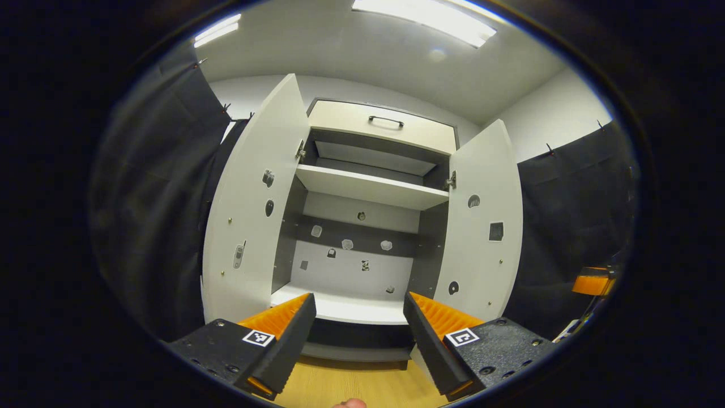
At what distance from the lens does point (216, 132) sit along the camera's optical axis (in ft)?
2.04

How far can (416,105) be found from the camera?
1311 mm

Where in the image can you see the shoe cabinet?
[367,187]

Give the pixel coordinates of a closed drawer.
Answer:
(385, 124)

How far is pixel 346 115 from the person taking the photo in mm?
328

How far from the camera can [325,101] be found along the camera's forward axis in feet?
1.08

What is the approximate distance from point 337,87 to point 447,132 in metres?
1.48

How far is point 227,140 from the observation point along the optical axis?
610mm

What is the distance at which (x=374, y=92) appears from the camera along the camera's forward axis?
4.263 ft

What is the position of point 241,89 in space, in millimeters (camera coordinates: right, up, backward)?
(-1062, 1178, -995)

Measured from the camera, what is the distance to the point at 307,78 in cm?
128.9

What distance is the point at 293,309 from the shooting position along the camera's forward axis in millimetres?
95

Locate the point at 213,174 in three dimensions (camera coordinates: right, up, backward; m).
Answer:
(-0.687, 0.170, -0.617)
